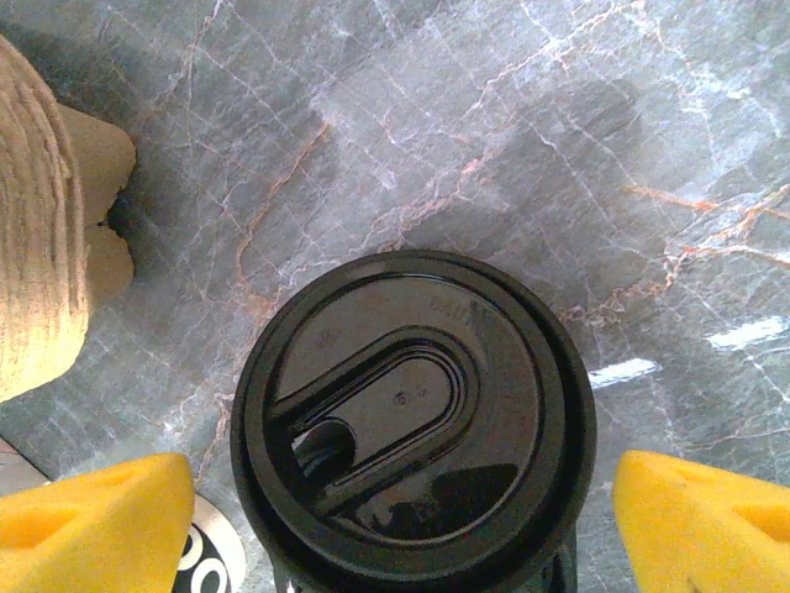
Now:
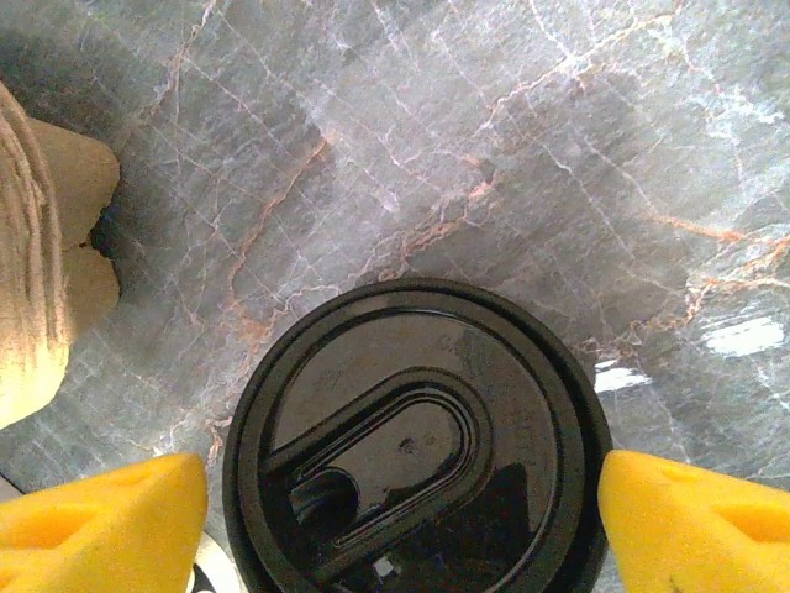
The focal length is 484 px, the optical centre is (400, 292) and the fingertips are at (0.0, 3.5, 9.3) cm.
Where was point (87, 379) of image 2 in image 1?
[101, 357]
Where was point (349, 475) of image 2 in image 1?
[348, 424]
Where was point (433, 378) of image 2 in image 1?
[427, 336]
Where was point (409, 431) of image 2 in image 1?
[403, 384]
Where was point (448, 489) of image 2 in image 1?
[438, 435]
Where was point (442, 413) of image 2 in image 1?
[434, 368]
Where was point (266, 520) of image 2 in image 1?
[269, 460]
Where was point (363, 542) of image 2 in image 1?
[360, 481]
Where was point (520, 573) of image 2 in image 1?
[504, 506]
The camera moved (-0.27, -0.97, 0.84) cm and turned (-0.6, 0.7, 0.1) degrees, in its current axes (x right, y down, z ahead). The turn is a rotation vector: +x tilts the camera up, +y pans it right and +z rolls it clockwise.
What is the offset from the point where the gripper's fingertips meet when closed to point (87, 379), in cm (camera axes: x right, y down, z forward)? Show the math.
Same point in image 1: (101, 357)
Lens distortion: small
Without the rotation = (101, 357) rotated by (0.6, -0.7, -0.1) degrees = (93, 353)
Disparity in y = 353 - 379 = -26 px
Pixels from centre = 353 - 292 = 61 px
Depth = (focal length * move down - pixels from centre * move ahead) / disparity = (484 * (-0.97) - 61 * 0.84) / (-26) = (-469.48 - 51.24) / (-26) = -520.72 / (-26) = 20.0 cm
Right of the camera ~ -13.1 cm
Down from the camera ~ 3.7 cm
Offset = (right, down, depth) - fingertips = (-13.1, 3.7, 20.0) - (0.0, 3.5, 9.3) = (-13.1, 0.2, 10.7) cm
Would closing now pinch that exact spot? no
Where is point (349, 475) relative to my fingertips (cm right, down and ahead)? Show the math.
Same point in image 1: (348, 424)
Lens distortion: small
Without the rotation = (348, 424) rotated by (0.6, -0.7, -0.1) degrees = (342, 419)
Disparity in y = 419 - 475 = -56 px
Pixels from centre = 419 - 292 = 127 px
Depth = (focal length * move down - pixels from centre * move ahead) / disparity = (484 * (-0.97) - 127 * 0.84) / (-56) = (-469.48 - 106.68) / (-56) = -576.16 / (-56) = 10.3 cm
Right of the camera = (x - centre x) * depth / focal length = (349 - 400) * 10.3 / 484 = -1.1 cm
Down from the camera = (y - centre y) * depth / focal length = (475 - 292) * 10.3 / 484 = 3.9 cm
Offset = (right, down, depth) - fingertips = (-1.1, 3.9, 10.3) - (0.0, 3.5, 9.3) = (-1.1, 0.4, 1.0) cm
Would closing now pinch that exact spot? maybe
